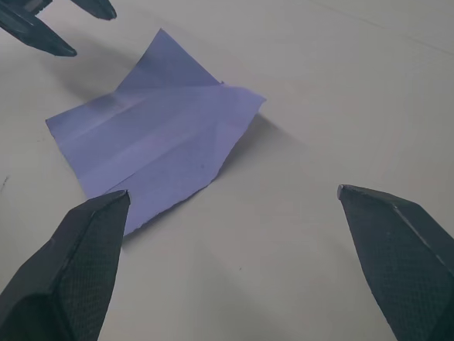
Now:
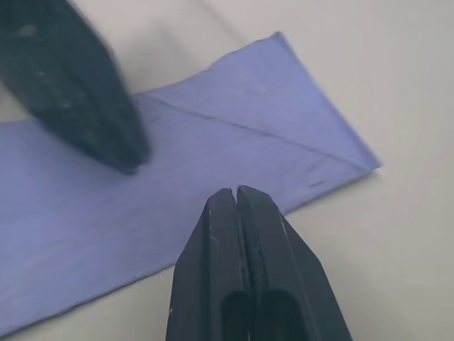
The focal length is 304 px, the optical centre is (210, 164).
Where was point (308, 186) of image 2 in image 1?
[214, 97]
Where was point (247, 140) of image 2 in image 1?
[185, 88]
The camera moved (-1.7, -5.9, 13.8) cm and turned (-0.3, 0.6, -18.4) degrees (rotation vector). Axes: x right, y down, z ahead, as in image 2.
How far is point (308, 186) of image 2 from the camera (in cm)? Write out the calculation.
In image 1: (214, 97)
Lens distortion: small
Corrected for the turn = (214, 97) rotated by (0.3, -0.6, 18.4) degrees = (232, 100)
Parallax in y = 100 - 186 = -86 px
Pixels from centre = 100 - 164 = -64 px
Depth = (focal length · move down - pixels from centre · move ahead) / parallax = (304 · (-5.9) - (-64) · 13.8) / (-86) = (-1793.6 - (-883.2)) / (-86) = -910.4 / (-86) = 10.6 cm
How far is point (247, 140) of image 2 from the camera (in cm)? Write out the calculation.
In image 1: (185, 88)
Lens distortion: small
Corrected for the turn = (185, 88) rotated by (0.3, -0.6, 18.4) degrees = (207, 82)
Parallax in y = 82 - 140 = -58 px
Pixels from centre = 82 - 164 = -82 px
Depth = (focal length · move down - pixels from centre · move ahead) / parallax = (304 · (-5.9) - (-82) · 13.8) / (-58) = (-1793.6 - (-1131.6)) / (-58) = -662 / (-58) = 11.4 cm
